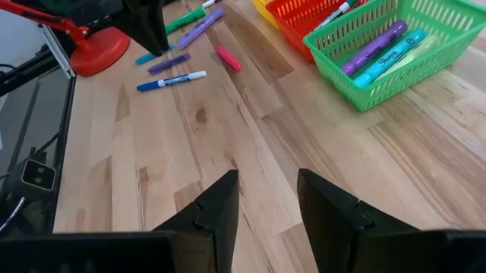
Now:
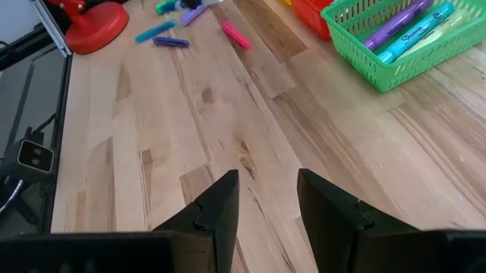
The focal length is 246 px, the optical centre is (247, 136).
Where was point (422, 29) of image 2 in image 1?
[397, 53]
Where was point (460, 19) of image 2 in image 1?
[431, 43]
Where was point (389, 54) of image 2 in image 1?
[367, 76]
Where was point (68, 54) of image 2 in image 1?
[72, 76]
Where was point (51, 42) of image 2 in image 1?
[56, 65]
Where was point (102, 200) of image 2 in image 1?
[100, 216]
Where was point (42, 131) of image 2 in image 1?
[45, 151]
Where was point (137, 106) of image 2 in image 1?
[135, 126]
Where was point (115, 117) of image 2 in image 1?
[115, 136]
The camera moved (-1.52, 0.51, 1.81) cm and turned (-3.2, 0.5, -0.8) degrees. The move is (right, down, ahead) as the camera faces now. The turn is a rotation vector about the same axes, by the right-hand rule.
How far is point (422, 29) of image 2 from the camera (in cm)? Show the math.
Same point in image 1: (397, 53)
Lens distortion: small
Corrected for the turn = (397, 53) rotated by (3.2, -0.5, 0.8) degrees = (398, 40)
Shift in x = 398 − 422 = -24 px
Pixels from centre = 398 − 247 = 151 px
Depth = (focal length × move right − pixels from centre × move ahead) ÷ shift = (246 × (-1.52) − 151 × 1.81) ÷ (-24) = (-373.92 − 273.31) ÷ (-24) = -647.23 ÷ (-24) = 27.0 cm
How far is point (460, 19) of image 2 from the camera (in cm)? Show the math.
Same point in image 1: (431, 43)
Lens distortion: small
Corrected for the turn = (431, 43) rotated by (3.2, -0.5, 0.8) degrees = (433, 30)
Shift in x = 433 − 460 = -27 px
Pixels from centre = 433 − 247 = 186 px
Depth = (focal length × move right − pixels from centre × move ahead) ÷ shift = (246 × (-1.52) − 186 × 1.81) ÷ (-27) = (-373.92 − 336.66) ÷ (-27) = -710.58 ÷ (-27) = 26.3 cm
